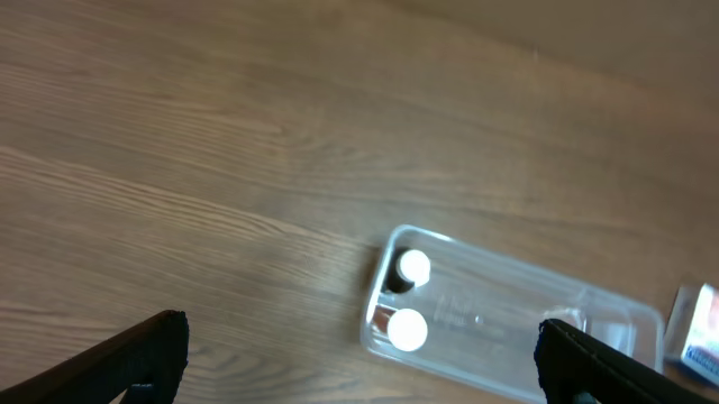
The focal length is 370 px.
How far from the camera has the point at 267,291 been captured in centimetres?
43.4

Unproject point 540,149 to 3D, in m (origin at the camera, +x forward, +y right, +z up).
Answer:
(0.536, 0.265, 0.078)

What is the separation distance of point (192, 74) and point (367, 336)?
16.02 inches

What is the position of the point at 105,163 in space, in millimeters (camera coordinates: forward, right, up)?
(440, -311, 48)

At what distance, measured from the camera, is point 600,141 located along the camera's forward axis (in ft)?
1.82

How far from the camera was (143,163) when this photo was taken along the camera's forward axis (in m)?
0.45

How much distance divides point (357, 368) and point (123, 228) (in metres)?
0.32

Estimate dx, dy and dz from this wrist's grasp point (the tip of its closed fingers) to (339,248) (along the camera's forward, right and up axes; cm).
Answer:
(36.3, -2.5, -2.3)

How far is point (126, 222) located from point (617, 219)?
2.164 ft

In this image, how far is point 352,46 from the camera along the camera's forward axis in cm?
52.7

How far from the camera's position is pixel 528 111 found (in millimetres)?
547

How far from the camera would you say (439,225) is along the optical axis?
0.49 metres

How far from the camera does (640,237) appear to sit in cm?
52.8

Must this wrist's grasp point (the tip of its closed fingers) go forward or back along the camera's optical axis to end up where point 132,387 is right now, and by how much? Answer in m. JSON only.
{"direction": "back", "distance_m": 0.019}

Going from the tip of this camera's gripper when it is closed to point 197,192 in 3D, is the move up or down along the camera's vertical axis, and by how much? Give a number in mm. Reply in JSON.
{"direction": "up", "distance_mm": 47}

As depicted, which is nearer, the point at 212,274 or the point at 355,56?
the point at 212,274

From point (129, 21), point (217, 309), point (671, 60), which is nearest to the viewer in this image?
point (217, 309)

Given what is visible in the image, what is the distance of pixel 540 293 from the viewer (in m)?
0.48

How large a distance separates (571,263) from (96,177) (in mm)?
624

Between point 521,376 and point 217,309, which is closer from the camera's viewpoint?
point 217,309

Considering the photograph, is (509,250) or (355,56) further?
(355,56)

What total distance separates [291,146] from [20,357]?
37.1 cm

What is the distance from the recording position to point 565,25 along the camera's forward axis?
518 mm

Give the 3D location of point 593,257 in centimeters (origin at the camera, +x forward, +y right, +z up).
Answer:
(50.9, 32.7, -7.7)

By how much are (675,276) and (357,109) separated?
0.52m

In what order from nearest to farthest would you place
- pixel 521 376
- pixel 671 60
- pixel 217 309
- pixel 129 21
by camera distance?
pixel 217 309 < pixel 521 376 < pixel 129 21 < pixel 671 60

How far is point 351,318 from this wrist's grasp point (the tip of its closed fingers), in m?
0.36
